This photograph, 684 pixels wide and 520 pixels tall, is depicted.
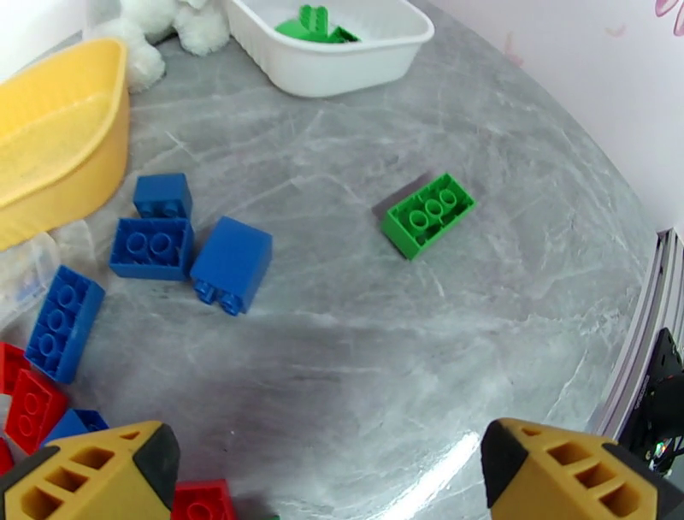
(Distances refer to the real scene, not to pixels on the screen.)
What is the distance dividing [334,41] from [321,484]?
353 millimetres

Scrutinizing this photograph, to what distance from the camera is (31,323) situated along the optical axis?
0.564 ft

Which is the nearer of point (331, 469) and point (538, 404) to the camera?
point (331, 469)

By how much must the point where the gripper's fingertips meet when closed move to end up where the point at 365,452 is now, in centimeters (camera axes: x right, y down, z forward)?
(1.6, 5.5, 9.3)

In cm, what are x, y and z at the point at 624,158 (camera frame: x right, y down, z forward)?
(40.1, -15.1, 34.1)

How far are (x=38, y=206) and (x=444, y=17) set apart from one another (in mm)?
533

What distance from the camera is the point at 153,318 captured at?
19.3 centimetres

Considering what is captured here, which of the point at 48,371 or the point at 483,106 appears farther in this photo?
the point at 483,106

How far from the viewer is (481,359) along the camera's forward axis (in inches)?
8.47

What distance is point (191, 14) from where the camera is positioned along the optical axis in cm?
24.2

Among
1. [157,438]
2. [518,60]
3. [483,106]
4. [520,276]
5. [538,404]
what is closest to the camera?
[157,438]

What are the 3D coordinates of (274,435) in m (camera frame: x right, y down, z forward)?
(-0.032, 0.091, 0.180)

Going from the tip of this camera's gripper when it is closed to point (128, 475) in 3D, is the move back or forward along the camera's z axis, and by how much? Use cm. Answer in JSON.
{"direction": "back", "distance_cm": 2.8}

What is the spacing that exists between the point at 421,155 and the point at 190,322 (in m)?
0.21

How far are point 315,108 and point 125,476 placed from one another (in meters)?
0.28

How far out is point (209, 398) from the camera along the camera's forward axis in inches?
7.16

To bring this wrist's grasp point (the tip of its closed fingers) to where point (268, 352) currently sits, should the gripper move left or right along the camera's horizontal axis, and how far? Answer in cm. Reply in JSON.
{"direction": "left", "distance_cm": 3.8}

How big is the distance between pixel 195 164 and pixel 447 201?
181 mm

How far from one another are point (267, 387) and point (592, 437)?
0.16 meters

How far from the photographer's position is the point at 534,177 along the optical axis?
11.48 inches

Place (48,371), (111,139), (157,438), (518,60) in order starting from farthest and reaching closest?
(518,60) → (111,139) → (48,371) → (157,438)

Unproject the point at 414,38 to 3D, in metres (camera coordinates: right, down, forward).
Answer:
(0.066, -0.187, 0.241)

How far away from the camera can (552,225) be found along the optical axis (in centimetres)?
27.2

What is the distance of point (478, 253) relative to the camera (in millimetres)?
246

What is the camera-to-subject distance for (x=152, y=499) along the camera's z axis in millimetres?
70

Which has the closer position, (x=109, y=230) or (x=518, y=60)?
(x=109, y=230)

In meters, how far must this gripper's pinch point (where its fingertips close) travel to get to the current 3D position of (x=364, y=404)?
0.11
